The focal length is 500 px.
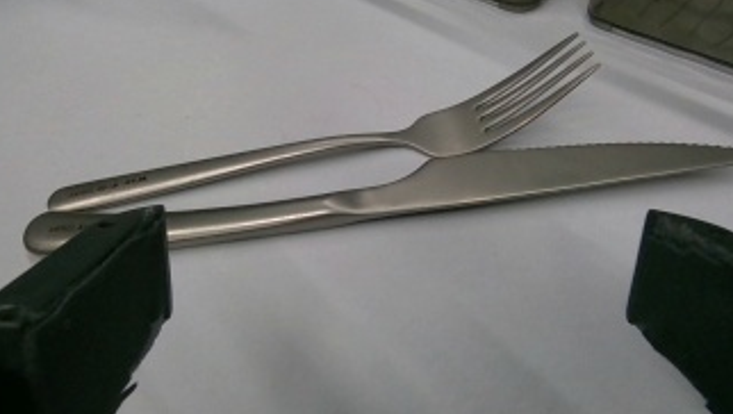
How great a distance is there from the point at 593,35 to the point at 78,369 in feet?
0.674

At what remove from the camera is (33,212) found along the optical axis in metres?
0.177

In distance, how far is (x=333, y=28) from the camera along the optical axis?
22.2 centimetres

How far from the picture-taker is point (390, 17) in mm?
221

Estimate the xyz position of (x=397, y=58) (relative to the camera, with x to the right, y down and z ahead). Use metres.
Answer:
(0.013, -0.062, 0.203)

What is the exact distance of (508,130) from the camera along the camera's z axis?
167 millimetres

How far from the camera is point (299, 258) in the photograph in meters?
0.151

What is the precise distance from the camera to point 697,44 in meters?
0.180

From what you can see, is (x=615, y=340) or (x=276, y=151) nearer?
(x=615, y=340)

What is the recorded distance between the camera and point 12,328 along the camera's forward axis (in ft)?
0.174

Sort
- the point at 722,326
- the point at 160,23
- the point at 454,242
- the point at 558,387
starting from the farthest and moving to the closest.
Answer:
the point at 160,23 > the point at 454,242 > the point at 558,387 > the point at 722,326

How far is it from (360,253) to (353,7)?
13.5cm

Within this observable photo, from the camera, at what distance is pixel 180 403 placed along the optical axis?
12.9cm

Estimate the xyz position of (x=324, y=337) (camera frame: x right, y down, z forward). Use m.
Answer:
(-0.011, 0.035, 0.135)

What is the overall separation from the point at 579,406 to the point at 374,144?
99 mm

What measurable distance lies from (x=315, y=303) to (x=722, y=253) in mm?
98

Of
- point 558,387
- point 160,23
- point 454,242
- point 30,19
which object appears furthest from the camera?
point 30,19

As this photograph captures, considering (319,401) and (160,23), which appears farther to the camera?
(160,23)

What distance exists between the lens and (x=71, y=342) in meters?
0.060

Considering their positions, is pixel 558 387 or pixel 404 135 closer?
pixel 558 387

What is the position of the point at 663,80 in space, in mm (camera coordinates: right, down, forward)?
(105, -45, 177)

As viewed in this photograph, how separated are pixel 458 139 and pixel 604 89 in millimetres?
58
